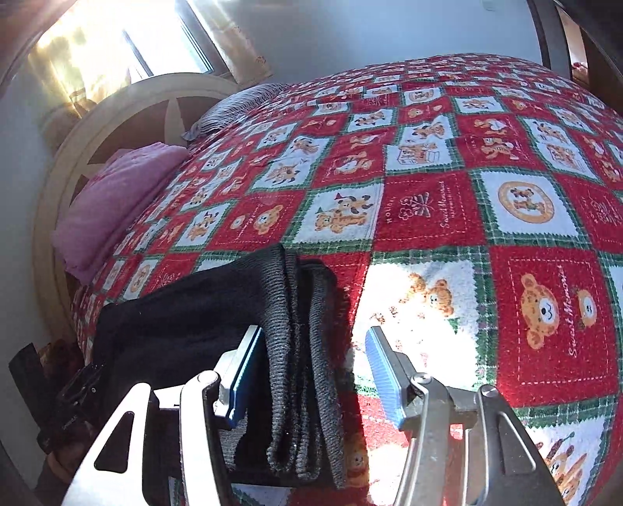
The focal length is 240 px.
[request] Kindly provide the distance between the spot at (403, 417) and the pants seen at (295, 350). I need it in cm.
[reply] Approximately 6.4 centimeters
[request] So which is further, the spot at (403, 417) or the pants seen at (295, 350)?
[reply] The pants seen at (295, 350)
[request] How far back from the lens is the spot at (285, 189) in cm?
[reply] Approximately 26.9 centimeters
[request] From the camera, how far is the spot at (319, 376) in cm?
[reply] Approximately 10.7 centimeters
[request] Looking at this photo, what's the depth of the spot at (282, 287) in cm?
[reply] Approximately 12.7 centimeters
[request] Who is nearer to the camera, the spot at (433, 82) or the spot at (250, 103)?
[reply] The spot at (433, 82)
